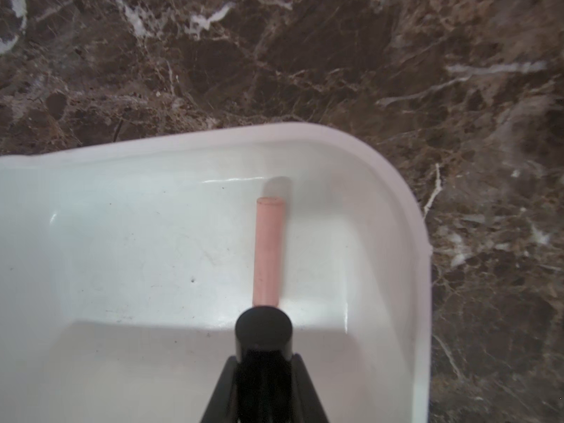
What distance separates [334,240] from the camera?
0.499ft

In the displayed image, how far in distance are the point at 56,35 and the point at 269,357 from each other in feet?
0.731

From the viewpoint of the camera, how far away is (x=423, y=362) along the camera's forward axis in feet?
0.307

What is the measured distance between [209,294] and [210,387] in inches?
2.48

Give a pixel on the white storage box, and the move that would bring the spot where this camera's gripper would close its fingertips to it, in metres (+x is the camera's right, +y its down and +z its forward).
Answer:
(108,238), offset (-0.119, -0.033, 0.068)

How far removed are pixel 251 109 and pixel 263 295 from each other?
11.3cm

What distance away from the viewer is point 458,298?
0.520 ft

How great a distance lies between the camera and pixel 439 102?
14.1 cm

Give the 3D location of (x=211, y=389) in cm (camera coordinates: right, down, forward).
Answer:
(-5.1, 11.8, 16.5)

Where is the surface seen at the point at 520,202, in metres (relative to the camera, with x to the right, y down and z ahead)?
(0.134, -0.005, 0.147)

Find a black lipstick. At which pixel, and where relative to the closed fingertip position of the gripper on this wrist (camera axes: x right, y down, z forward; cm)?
(262,329), offset (0.1, -1.5, -1.7)

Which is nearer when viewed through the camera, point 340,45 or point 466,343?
point 340,45

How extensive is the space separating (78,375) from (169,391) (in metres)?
0.072

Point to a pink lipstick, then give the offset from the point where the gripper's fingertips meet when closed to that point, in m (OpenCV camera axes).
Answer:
(267,252), offset (-0.002, -0.026, 0.060)

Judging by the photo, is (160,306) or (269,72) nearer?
(269,72)

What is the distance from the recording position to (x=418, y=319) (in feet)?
0.298

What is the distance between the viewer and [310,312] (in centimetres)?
16.2

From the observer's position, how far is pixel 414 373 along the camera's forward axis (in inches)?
3.72

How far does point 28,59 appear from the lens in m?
0.148
